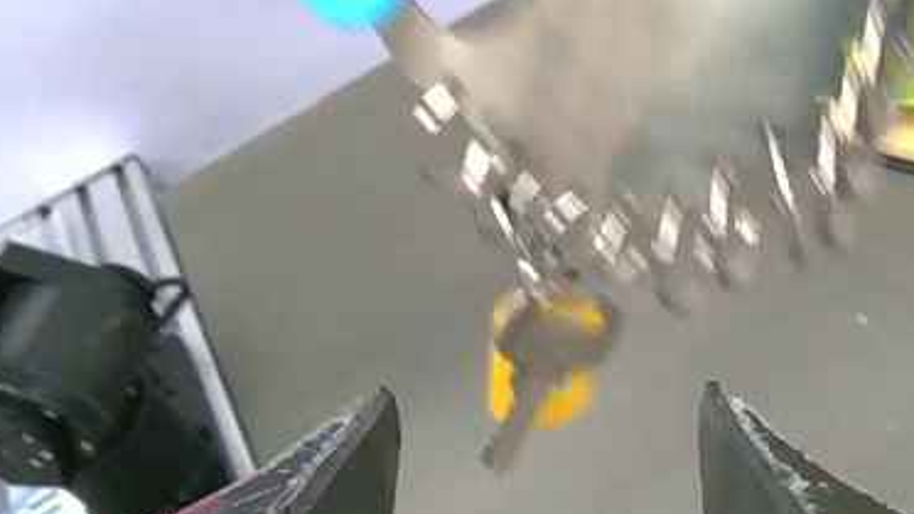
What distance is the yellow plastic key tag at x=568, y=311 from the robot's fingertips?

approx 3.1 centimetres

